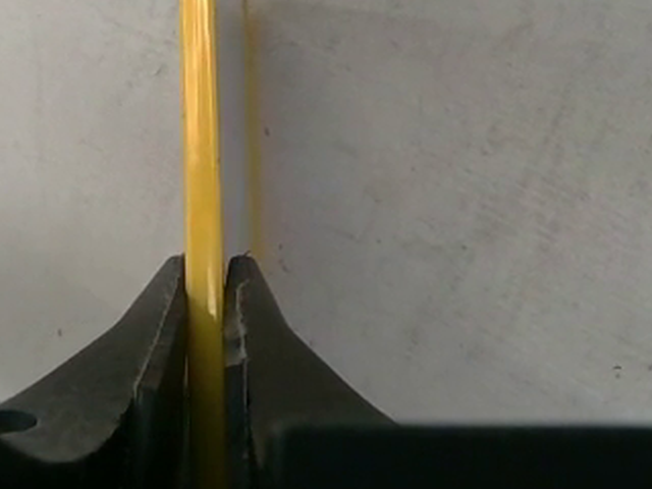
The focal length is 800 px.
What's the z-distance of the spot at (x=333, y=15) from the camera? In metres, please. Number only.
0.322
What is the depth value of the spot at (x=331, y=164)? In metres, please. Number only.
0.320
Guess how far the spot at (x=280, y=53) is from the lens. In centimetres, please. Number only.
33.3
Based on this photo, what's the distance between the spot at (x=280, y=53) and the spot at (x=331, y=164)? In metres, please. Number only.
0.054
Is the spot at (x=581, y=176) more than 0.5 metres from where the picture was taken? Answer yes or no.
no
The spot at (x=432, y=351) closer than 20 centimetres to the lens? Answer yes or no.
no
